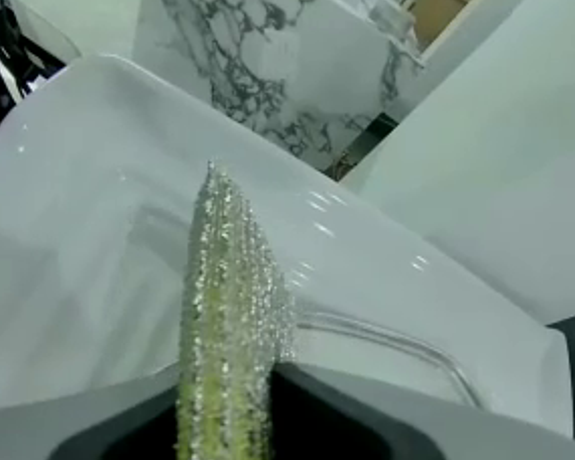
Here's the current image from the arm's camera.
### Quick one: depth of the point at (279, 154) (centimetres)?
17.9 cm

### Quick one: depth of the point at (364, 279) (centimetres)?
18.5 cm

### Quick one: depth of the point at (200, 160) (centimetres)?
16.1 cm

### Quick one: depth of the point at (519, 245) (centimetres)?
25.5 cm

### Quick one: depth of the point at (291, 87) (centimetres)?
49.9 cm

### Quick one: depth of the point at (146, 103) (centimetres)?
15.3 cm

